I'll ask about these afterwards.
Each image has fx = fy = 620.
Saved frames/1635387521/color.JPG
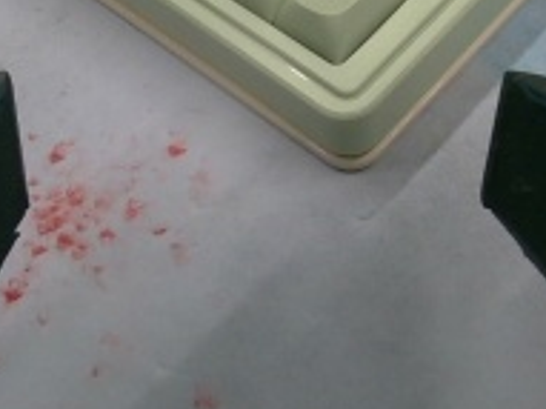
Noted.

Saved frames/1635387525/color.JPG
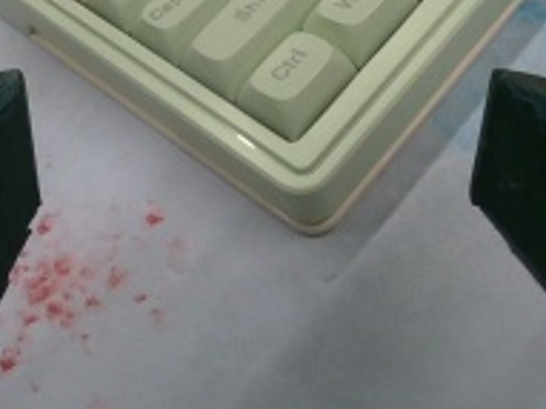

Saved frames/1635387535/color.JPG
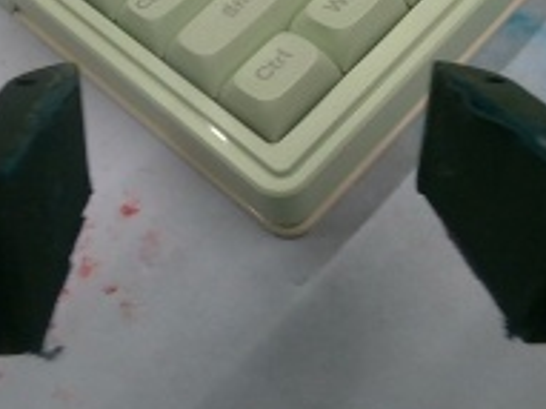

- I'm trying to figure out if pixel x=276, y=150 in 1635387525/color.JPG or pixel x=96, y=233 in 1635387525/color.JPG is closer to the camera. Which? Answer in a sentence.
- Pixel x=276, y=150 in 1635387525/color.JPG is in front.
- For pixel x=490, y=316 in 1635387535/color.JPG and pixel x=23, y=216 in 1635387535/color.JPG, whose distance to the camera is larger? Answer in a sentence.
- Pixel x=490, y=316 in 1635387535/color.JPG is further.
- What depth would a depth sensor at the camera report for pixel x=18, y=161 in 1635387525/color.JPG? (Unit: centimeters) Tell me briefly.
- Roughly 9.5 cm from the viewpoint.
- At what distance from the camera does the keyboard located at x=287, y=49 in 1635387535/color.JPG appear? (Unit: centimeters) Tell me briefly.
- About 13.5 cm from the camera.
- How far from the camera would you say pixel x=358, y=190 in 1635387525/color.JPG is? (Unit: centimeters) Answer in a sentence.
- I'd say 14.6 cm.
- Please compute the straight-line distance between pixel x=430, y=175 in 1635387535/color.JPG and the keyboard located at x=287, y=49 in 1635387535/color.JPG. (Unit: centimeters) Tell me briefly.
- approx 4.6 cm
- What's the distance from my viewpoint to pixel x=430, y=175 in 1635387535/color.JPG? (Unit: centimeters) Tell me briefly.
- 10.8 cm or so.
